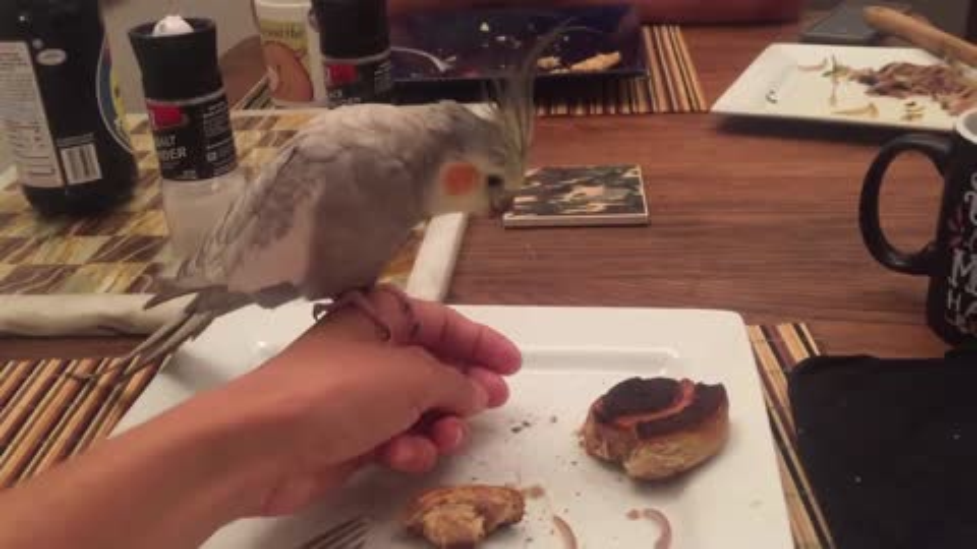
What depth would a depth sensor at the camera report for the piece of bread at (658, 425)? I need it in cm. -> 82.6
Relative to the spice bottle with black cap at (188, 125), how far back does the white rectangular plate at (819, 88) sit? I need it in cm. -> 27.6
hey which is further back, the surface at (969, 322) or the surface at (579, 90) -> surface at (579, 90)
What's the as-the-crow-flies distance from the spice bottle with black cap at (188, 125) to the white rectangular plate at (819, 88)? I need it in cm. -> 54.0
